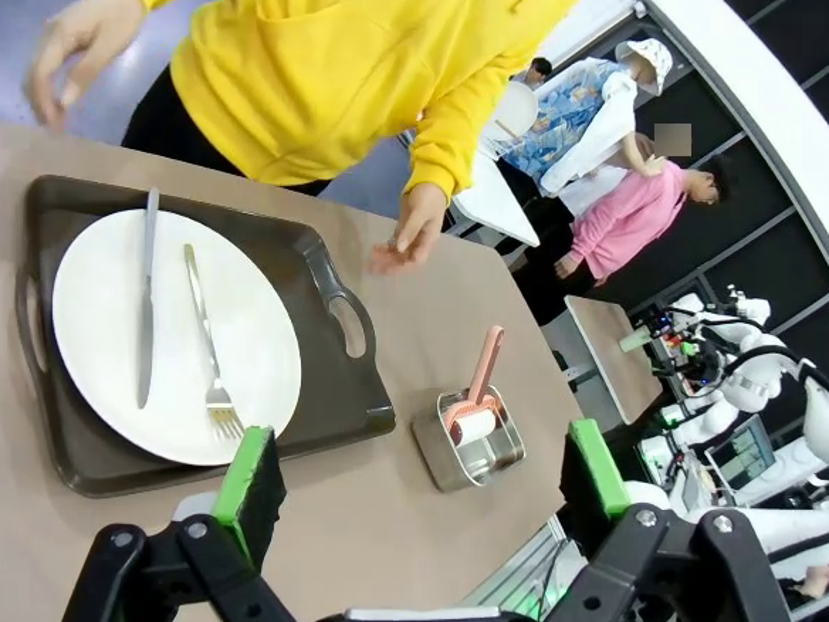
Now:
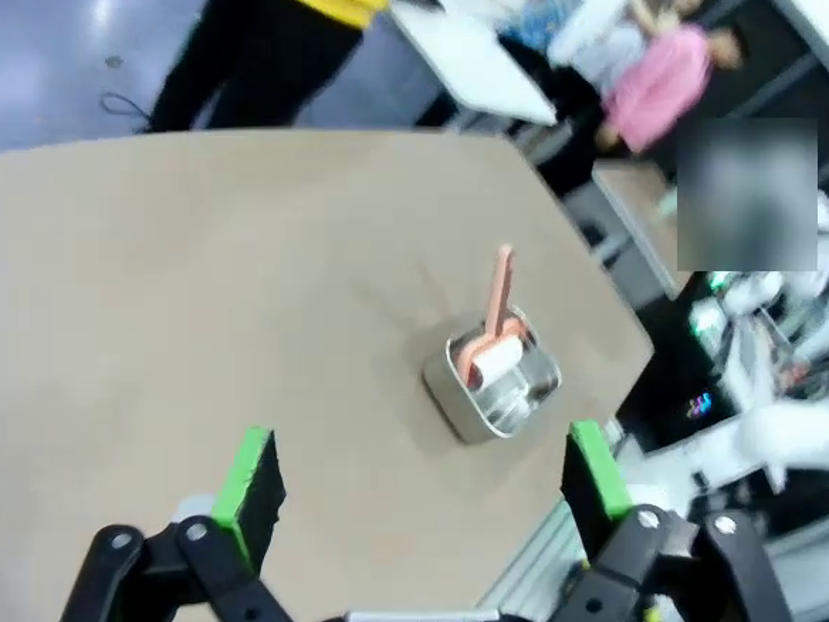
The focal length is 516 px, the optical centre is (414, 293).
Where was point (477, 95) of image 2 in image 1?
[473, 209]
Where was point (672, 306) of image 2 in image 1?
[626, 435]
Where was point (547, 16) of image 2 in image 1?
[546, 145]
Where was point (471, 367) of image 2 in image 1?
[454, 424]
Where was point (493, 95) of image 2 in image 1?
[487, 211]
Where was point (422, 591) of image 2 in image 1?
[393, 606]
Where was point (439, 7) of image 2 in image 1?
hidden
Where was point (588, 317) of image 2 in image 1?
[551, 415]
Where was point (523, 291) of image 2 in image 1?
[497, 380]
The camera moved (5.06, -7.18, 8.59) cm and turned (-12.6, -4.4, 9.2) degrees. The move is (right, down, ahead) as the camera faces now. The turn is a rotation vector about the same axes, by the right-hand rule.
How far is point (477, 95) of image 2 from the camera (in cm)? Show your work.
Match in image 1: (473, 209)
Lens distortion: too large to triangulate
Estimated depth: about 120.6 cm
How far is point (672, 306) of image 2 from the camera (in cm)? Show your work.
Match in image 1: (626, 435)
Lens distortion: too large to triangulate
Estimated depth: about 185.5 cm
